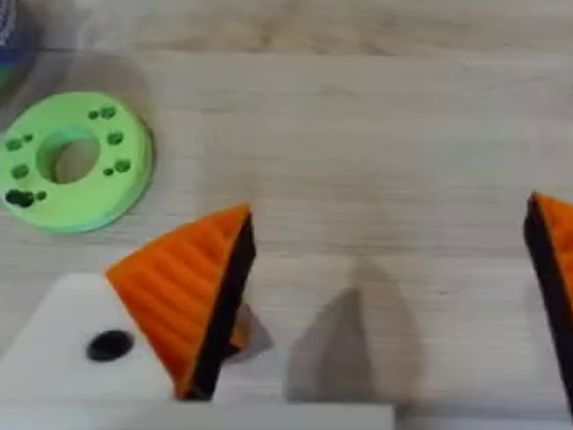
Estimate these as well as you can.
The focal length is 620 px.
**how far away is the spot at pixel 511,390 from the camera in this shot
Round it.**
approx. 33 centimeters

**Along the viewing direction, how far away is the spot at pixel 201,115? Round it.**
approx. 41 centimeters

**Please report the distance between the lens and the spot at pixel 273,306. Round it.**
approx. 37 centimeters

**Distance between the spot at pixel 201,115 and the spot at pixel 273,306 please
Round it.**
approx. 13 centimeters

